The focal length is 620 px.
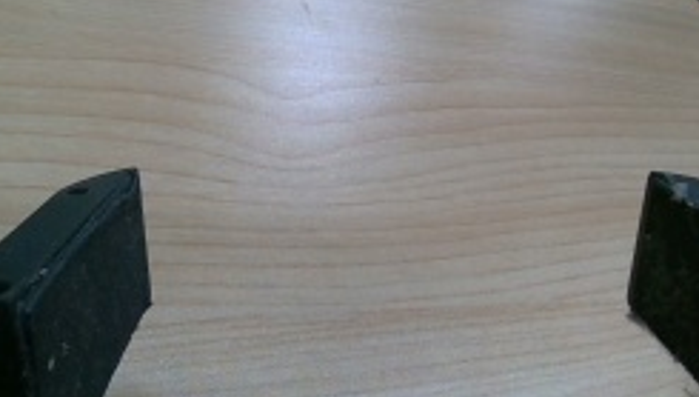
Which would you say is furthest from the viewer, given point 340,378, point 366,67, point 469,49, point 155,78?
point 469,49

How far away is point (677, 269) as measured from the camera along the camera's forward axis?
9.1 cm

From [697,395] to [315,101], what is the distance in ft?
0.412

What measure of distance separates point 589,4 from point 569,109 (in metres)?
0.089

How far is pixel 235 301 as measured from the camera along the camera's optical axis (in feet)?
0.444

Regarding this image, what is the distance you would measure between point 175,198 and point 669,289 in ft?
0.350

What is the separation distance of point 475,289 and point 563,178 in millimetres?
59

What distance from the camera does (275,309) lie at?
136mm

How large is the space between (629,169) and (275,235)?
123 millimetres

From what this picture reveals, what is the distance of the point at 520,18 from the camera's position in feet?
0.836

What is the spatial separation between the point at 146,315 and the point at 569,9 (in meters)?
0.226

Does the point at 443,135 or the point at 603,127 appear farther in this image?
the point at 603,127

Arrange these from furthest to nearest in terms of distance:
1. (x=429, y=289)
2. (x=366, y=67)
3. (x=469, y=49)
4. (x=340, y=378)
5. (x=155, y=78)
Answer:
1. (x=469, y=49)
2. (x=366, y=67)
3. (x=155, y=78)
4. (x=429, y=289)
5. (x=340, y=378)

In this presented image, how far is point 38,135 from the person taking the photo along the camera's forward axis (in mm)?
151

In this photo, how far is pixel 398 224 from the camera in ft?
0.532

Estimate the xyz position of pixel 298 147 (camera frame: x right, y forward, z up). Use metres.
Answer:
(-0.014, 0.172, 0.014)

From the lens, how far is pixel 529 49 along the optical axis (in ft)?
0.784

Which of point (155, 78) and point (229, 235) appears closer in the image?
point (229, 235)

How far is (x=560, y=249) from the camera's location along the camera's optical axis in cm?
17.1

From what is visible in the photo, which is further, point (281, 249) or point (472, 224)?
point (472, 224)

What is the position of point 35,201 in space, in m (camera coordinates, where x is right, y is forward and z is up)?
(-0.072, 0.138, -0.001)

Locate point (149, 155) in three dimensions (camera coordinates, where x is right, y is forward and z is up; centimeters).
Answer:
(-5.1, 15.6, 1.1)

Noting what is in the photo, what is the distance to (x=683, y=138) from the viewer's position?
22.5 centimetres
